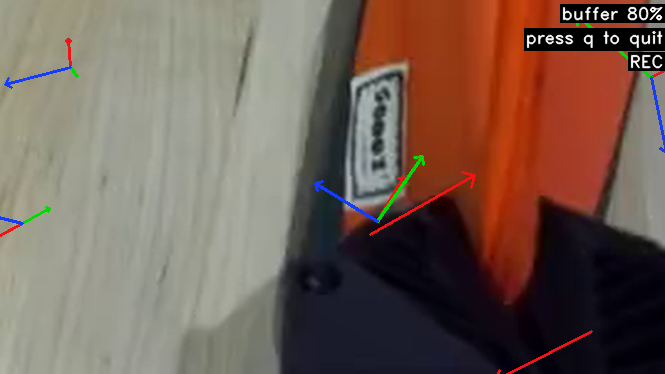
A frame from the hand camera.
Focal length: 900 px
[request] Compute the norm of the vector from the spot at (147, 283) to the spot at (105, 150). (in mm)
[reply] 42 millimeters.
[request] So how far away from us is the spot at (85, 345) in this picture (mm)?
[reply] 241 millimeters.
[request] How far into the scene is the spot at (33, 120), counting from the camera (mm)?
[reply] 259 millimeters.
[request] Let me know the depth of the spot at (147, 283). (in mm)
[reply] 251 millimeters.
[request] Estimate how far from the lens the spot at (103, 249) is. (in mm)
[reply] 252 millimeters.
